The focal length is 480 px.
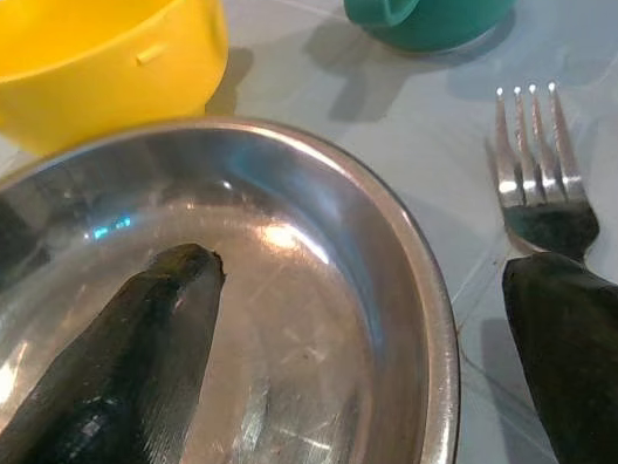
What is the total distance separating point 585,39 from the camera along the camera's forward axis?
0.583 feet

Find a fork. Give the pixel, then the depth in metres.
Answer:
(540,172), 0.139 metres

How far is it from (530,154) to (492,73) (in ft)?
0.159

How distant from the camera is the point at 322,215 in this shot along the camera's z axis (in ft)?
0.447

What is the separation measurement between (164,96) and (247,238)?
0.060 metres

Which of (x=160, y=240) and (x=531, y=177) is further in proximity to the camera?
(x=160, y=240)

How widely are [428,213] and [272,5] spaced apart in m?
0.178

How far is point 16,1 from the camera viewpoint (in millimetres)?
200

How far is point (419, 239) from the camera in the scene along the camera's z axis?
0.103m

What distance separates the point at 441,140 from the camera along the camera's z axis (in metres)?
0.160

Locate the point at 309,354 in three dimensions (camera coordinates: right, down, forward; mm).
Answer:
(0, 32, 125)

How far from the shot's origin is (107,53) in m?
0.146

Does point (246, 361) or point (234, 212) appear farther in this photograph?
point (234, 212)

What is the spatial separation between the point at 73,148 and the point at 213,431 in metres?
0.103

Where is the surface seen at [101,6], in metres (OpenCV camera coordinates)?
(-0.093, -0.100, 0.214)

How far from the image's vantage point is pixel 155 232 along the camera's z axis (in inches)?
6.60

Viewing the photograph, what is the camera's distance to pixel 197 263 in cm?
9.0
